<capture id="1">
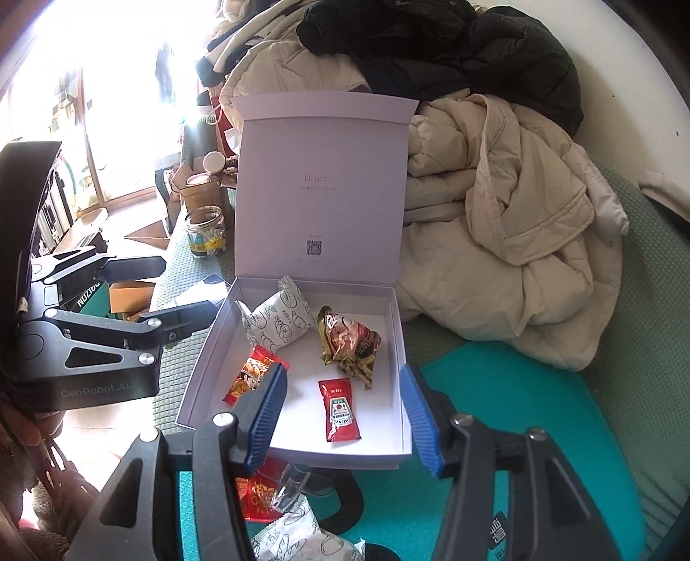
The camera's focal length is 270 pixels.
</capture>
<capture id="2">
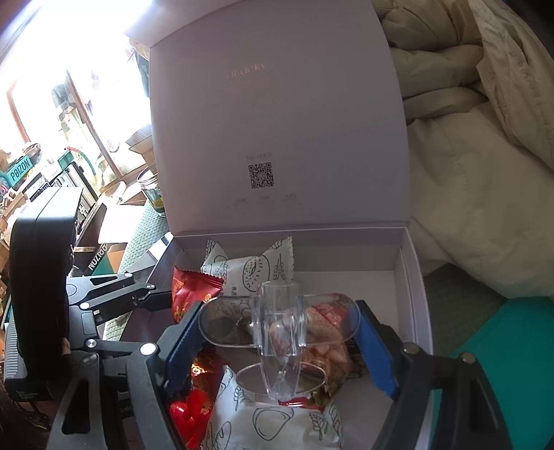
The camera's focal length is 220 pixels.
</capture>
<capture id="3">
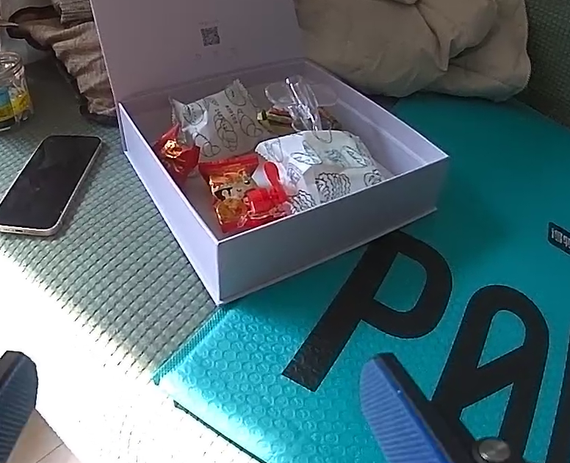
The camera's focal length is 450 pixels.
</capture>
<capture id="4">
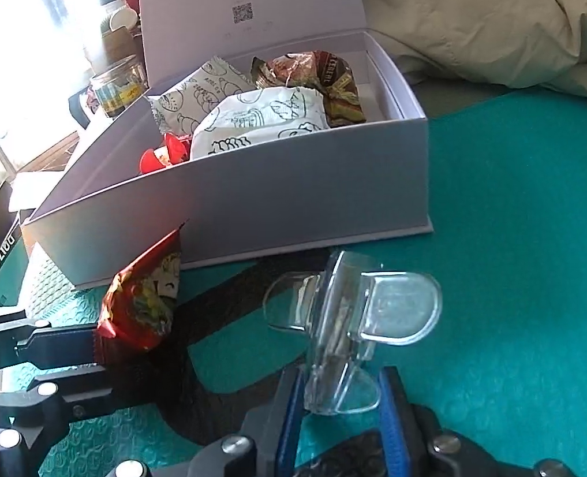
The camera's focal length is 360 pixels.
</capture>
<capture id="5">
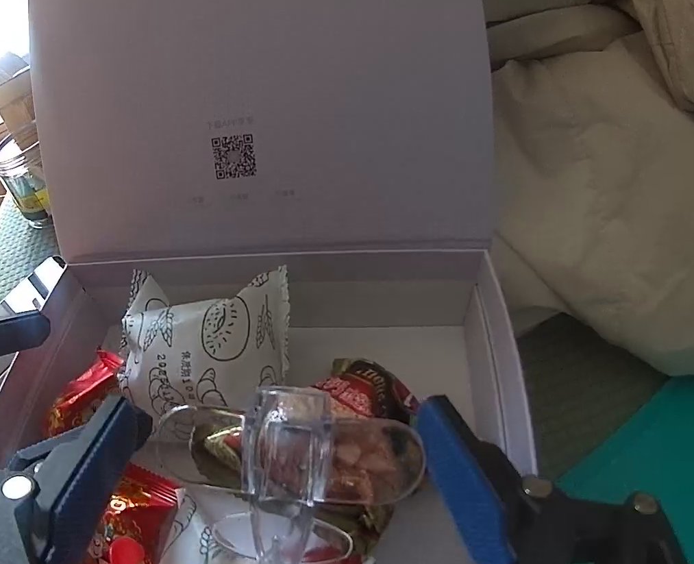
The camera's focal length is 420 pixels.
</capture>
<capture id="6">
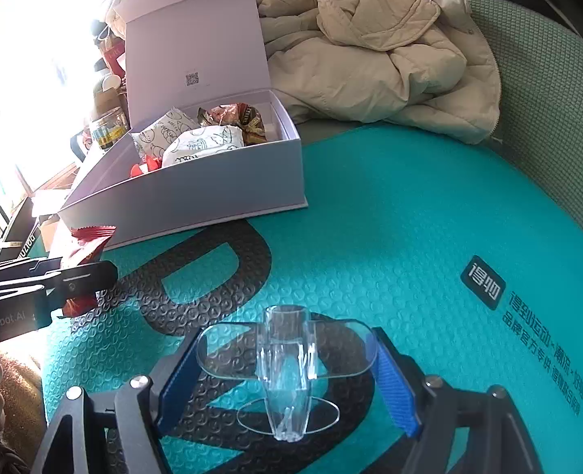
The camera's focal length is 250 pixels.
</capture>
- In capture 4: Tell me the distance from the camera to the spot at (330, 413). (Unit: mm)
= 116
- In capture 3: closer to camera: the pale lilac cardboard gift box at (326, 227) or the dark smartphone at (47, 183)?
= pale lilac cardboard gift box
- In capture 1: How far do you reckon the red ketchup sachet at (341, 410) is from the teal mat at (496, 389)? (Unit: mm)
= 218
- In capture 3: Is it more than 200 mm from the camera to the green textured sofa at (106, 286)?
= yes
